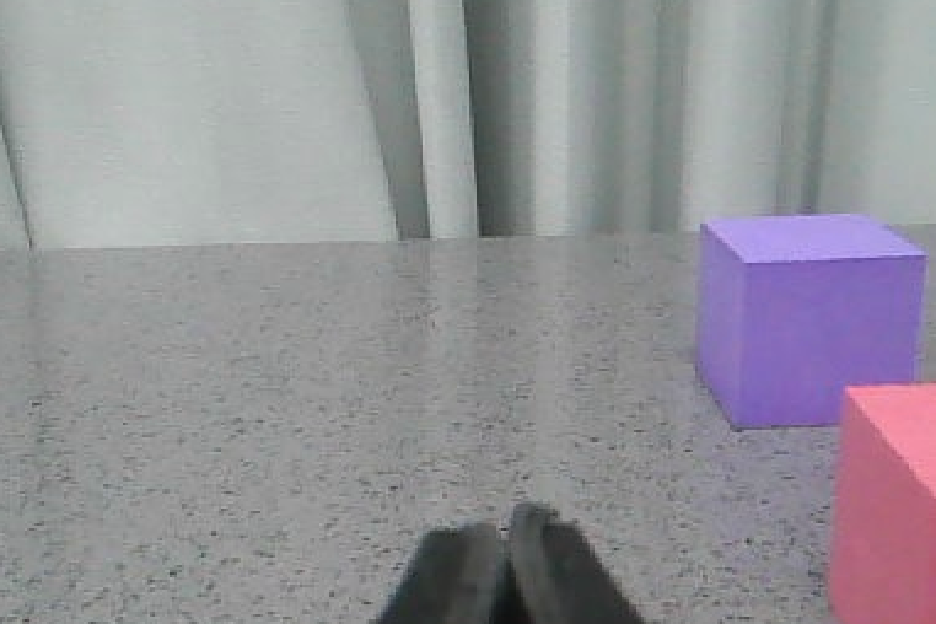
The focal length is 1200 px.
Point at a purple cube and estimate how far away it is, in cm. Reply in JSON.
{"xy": [809, 300], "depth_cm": 39.6}
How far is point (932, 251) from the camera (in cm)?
62.1
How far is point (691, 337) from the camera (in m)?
0.501
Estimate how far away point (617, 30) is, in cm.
65.7
